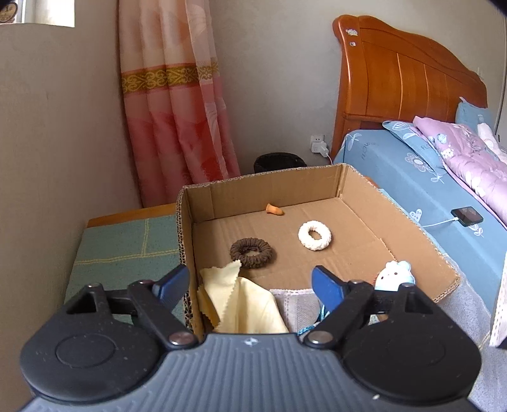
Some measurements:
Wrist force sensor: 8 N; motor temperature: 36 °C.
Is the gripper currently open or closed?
It is open.
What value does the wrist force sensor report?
8 N
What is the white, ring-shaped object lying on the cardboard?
It appears to be a white fabric hair tie.
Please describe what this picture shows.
The picture shows a black and blue robotic gripper in front of an open cardboard box holding small items and cloths, in a bedroom with a wooden headboard, blue bedding and a pink curtain.
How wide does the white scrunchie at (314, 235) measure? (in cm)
That'd be about 4.3 cm.
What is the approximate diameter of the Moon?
About 3,474 kilometres
